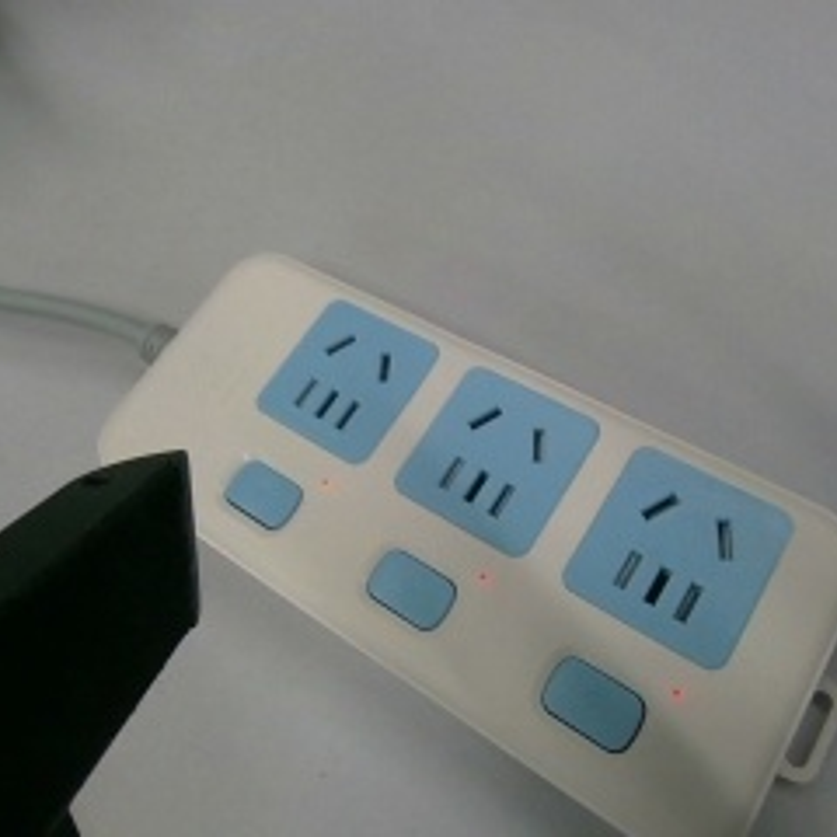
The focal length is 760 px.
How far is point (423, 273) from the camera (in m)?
0.223
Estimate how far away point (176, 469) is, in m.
0.088
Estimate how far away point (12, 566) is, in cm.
6.6
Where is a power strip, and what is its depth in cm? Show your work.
Location: (493, 524)
Edge pixels: (201, 310), (798, 722)
Apparent size = sqrt((798 - 201)^2 + (722 - 310)^2) = 725 px
Physical size ≈ 16.3 cm
Depth = focal length * physical size / apparent size = 760 * 16.3 / 725 = 17.1 cm
